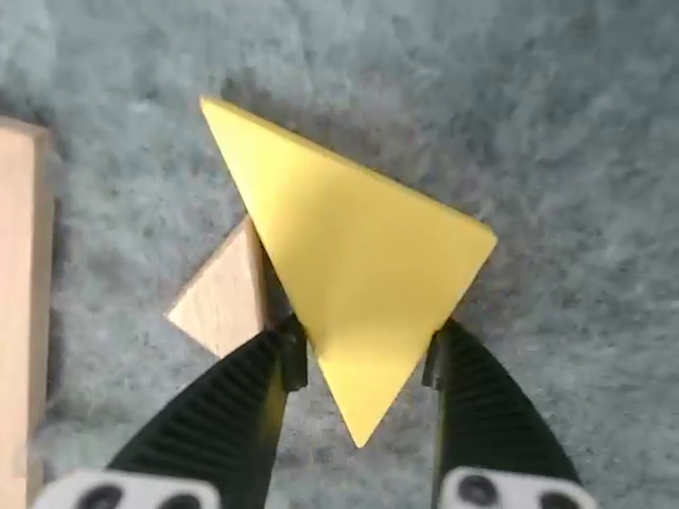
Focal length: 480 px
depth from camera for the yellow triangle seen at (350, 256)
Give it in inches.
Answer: It's about 4.2 in away.
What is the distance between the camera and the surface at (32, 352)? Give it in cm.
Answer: Roughly 11.7 cm.
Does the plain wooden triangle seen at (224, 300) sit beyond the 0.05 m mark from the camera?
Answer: Yes
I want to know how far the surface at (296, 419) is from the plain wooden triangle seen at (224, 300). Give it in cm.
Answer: 4.3 cm or so.
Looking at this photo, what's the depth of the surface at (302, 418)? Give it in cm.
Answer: The depth is 13.4 cm.
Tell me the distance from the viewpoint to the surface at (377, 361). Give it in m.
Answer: It's 0.116 m away.
